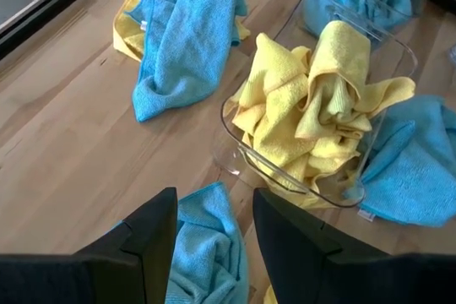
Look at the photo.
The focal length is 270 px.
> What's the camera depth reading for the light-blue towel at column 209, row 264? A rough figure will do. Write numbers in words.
twenty-nine centimetres
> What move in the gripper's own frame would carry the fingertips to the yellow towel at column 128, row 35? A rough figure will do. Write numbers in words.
left by eleven centimetres, up by eight centimetres, forward by thirty-four centimetres
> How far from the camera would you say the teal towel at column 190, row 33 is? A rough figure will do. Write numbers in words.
thirty-eight centimetres
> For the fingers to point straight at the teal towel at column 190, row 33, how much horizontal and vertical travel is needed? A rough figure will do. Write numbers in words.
left by two centimetres, up by eight centimetres
